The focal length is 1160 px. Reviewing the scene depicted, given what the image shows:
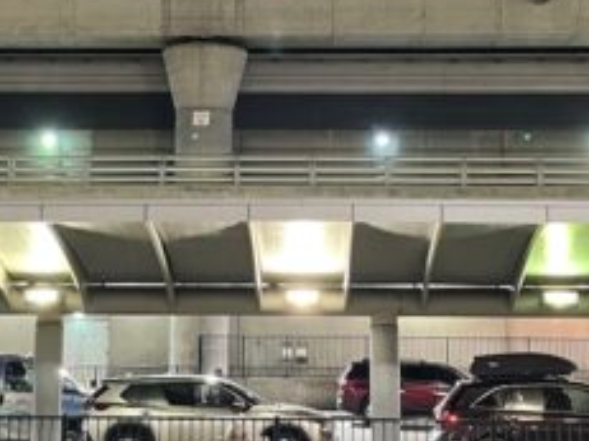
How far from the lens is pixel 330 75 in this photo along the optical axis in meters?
38.4

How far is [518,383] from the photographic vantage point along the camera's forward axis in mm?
18403

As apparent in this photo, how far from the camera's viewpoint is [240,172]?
3454cm

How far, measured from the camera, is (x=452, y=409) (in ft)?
60.4

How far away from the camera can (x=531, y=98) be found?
38.5 meters

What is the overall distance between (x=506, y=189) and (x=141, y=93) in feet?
43.3

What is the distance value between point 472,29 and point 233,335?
11642 mm

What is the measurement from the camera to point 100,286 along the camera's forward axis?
15265mm

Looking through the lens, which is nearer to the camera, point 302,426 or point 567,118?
point 302,426

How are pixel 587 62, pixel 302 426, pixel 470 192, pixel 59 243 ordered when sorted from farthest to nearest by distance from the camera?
pixel 587 62, pixel 470 192, pixel 302 426, pixel 59 243

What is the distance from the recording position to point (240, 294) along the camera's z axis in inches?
598

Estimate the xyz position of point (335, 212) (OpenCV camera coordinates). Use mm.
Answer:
(460, -93, 13098)

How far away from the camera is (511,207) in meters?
13.0

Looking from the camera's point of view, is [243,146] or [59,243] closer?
[59,243]

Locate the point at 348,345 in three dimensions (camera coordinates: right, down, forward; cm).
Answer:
(166, 384, 3636)

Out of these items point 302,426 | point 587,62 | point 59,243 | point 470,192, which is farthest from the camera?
point 587,62

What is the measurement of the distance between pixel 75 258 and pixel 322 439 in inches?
233

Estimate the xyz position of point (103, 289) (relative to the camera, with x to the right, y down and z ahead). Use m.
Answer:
(-2.51, 0.89, 15.28)

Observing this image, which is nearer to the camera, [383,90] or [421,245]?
[421,245]

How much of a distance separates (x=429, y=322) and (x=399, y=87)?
810cm

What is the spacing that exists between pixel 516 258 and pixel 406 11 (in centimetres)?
2123

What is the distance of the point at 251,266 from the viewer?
14.7 m

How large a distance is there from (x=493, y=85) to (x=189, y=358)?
533 inches
